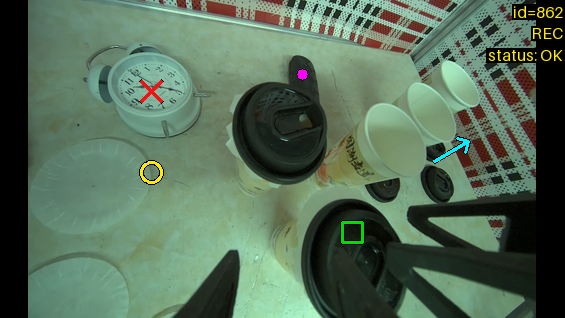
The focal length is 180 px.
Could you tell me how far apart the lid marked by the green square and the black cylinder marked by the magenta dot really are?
Approximately 33.4 cm.
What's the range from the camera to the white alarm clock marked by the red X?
Approximately 26.3 cm.
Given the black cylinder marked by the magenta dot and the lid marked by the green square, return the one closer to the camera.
The lid.
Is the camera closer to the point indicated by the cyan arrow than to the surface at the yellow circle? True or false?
False.
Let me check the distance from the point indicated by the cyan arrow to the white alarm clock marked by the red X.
Approximately 82.7 cm.
